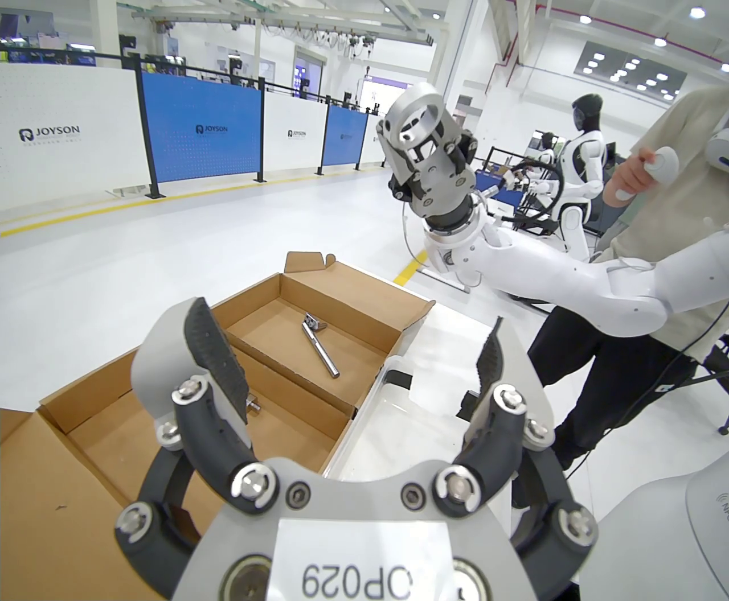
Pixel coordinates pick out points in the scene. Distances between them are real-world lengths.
Point (78, 367) and point (348, 226) are 236 centimeters apart.
Straight-line distance, point (353, 294) to point (244, 33): 610 centimeters.
In the comparison between point (239, 272) and point (376, 197), the closer to the camera is point (239, 272).
Measured point to point, point (76, 123) and point (239, 272) are 176 centimeters apart.
Of point (348, 226) and point (244, 33), the shallower in depth is point (348, 226).
Of point (353, 294) and point (78, 367), the lower depth value goes to point (353, 294).
The camera sees point (76, 123) at a depth of 186 centimeters.
